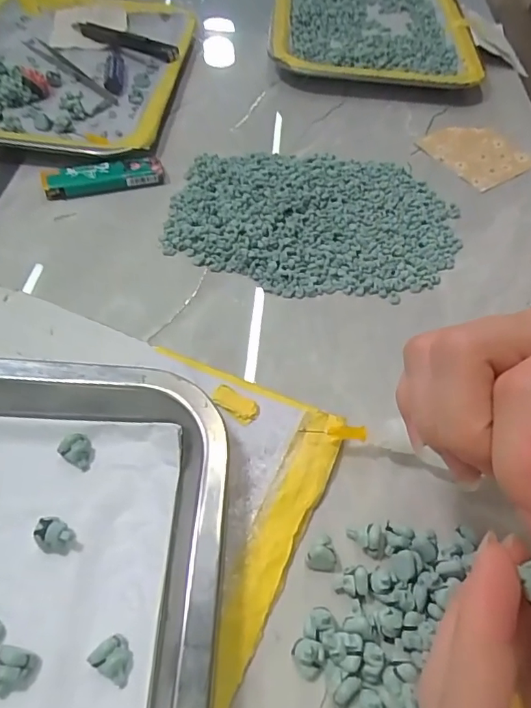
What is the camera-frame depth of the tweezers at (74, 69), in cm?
43.6
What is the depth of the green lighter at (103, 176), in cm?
35.5
